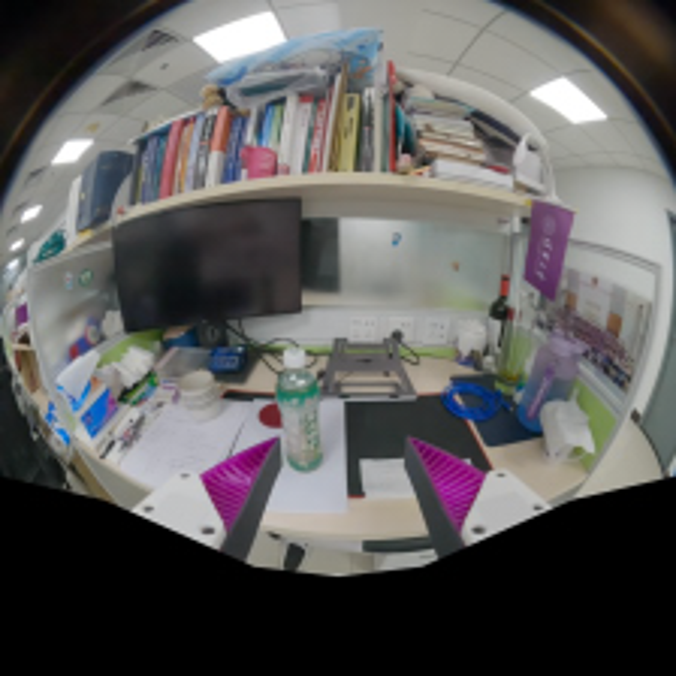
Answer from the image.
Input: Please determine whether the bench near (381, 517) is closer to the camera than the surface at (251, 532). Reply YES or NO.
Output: NO
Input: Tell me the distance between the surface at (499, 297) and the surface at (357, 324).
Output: 453 millimeters
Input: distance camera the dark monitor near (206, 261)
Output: 611 millimeters
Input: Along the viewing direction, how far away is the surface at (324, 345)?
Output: 829 millimeters
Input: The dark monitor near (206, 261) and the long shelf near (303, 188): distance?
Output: 317 millimeters
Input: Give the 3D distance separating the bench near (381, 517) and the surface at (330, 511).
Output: 78 millimeters
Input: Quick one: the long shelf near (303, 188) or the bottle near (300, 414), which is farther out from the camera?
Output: the long shelf
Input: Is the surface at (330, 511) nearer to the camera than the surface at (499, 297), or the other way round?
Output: the surface at (330, 511)
